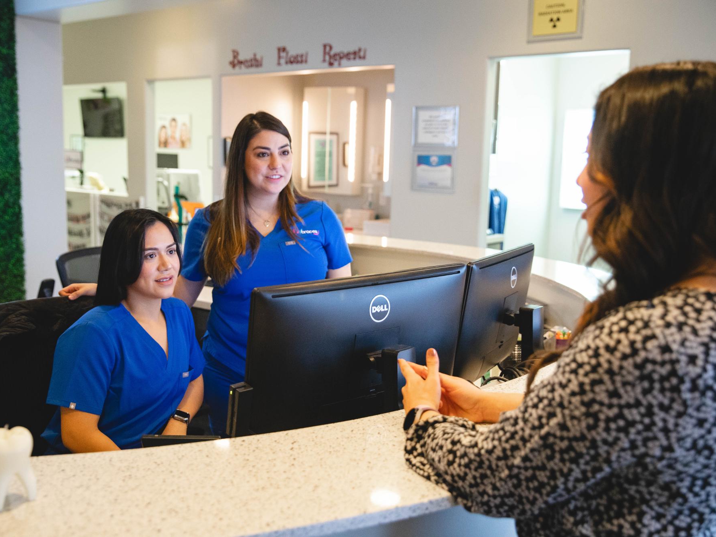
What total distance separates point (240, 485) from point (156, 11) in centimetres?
745

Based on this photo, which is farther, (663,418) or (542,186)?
(542,186)

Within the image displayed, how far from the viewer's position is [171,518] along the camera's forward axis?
87cm

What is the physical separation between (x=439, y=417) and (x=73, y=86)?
873cm

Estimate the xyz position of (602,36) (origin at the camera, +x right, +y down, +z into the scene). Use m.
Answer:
(1.66, -1.58, 4.54)

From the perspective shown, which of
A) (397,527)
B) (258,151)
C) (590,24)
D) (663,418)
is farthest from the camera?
(590,24)

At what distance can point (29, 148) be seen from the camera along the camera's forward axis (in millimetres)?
4789

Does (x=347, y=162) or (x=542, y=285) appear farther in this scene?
(x=347, y=162)

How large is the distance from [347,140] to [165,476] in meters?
7.06

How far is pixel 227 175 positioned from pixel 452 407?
1172 mm

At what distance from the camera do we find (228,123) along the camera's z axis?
711 cm

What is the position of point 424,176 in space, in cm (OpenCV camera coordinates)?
(56, -78, 562)

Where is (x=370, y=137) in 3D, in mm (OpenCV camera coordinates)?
(150, -1536, 7797)

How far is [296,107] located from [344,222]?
1.61 meters

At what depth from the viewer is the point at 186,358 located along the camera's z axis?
183 centimetres

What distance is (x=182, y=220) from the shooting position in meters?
5.71

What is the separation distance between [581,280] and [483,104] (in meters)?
2.89

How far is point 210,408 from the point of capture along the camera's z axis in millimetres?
2075

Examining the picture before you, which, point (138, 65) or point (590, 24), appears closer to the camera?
point (590, 24)

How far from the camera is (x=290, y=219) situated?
216 cm

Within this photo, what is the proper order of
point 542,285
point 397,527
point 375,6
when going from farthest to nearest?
point 375,6
point 542,285
point 397,527

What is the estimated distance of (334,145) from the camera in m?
7.87

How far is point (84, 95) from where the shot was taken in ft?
33.4
